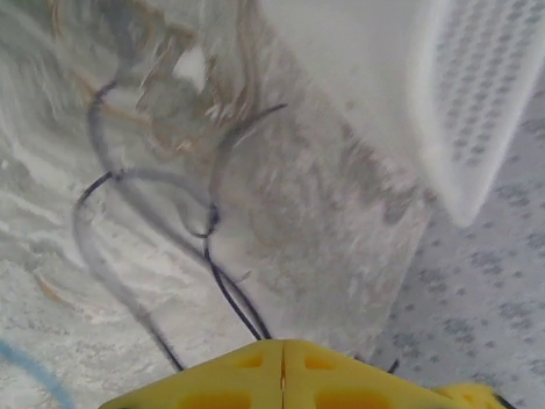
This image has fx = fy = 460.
What is the distance between the camera and the spot at (227,27)?
[A] 21 cm
[B] 13 cm
[C] 9 cm
[D] 5 cm
-> [A]
What's the distance from my viewpoint to the spot at (33,301)?
[A] 18 cm
[B] 8 cm
-> [A]
Assess if the spot at (294,389) is at a larger distance from the camera than the spot at (341,119).
[A] Yes
[B] No
-> [B]
How far apart are the spot at (341,119) and the spot at (33,301) in real space, point to point?
[A] 40 cm
[B] 15 cm
[C] 24 cm
-> [C]
The spot at (499,341) to the spot at (181,216), how far?
[A] 138 cm
[B] 63 cm
[C] 299 cm
-> [B]
Depth to the spot at (375,372), please.
[A] 8 cm
[B] 16 cm
-> [A]
Between the spot at (499,341) and the spot at (181,216), which is at greater depth?
[A] the spot at (499,341)
[B] the spot at (181,216)
-> [A]
